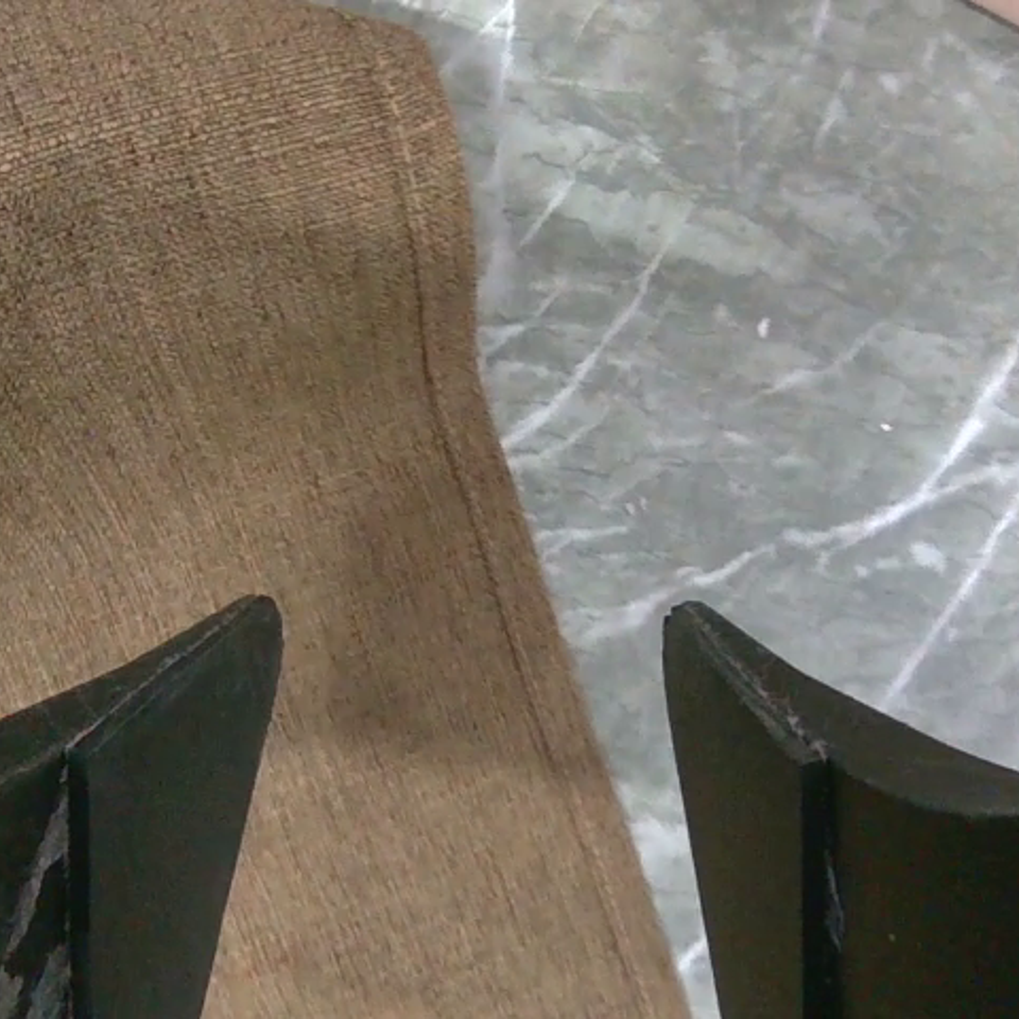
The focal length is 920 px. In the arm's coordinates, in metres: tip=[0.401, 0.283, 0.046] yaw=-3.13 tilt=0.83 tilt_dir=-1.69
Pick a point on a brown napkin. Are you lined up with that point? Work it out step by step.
Brown napkin: pixel (37, 393)
Spot straight below the gripper: (456, 592)
Offset right in the picture: about -0.074 m
Offset up in the picture: about 0.038 m
Picture right, in the arm's axes = (cos(yaw), sin(yaw)) = (cos(-3.13), sin(-3.13)) = (-1.000, -0.012)
Picture up, in the arm's axes = (-sin(yaw), cos(yaw)) = (0.012, -1.000)
Move = offset right * picture right + offset up * picture up = -0.074 * (-1.000, -0.012) + 0.038 * (0.012, -1.000) = (0.074, -0.037) m
New position = tip + move = (0.401, 0.283) + (0.074, -0.037) = (0.475, 0.246) m
Distance to move = sqrt(0.074^2 + (-0.037)^2) = 0.083 m
Lined up (within 0.02 m)? 0.083 >= 0.02, so no
